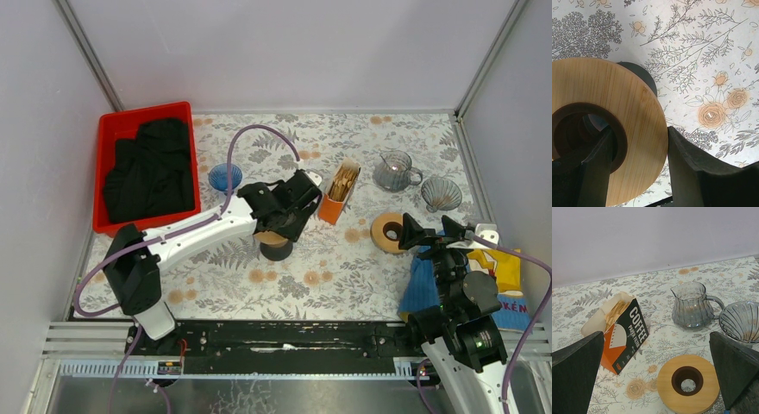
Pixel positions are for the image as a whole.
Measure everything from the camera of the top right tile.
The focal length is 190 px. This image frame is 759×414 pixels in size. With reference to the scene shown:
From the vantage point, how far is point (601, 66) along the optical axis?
116 mm

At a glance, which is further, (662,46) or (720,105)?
(720,105)

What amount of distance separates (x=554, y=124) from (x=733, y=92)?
0.764 feet

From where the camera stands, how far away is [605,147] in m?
0.11

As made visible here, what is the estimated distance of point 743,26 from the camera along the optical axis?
0.794 ft

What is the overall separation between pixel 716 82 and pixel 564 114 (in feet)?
0.68

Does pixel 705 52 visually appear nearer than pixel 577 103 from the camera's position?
No

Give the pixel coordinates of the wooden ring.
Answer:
[568, 86]

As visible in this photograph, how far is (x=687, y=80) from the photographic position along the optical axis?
0.26 meters

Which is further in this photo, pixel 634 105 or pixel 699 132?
pixel 699 132

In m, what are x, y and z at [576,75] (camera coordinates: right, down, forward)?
(-0.051, -0.018, 0.117)

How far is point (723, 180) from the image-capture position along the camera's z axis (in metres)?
0.05

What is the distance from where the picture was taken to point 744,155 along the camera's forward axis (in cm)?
30.1

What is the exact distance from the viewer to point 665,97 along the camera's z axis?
0.888 ft

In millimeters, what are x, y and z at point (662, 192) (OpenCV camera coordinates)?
(13, 156, 325)

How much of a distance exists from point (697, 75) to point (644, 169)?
0.545ft

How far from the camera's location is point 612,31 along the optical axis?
243mm

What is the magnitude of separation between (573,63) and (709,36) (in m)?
0.19
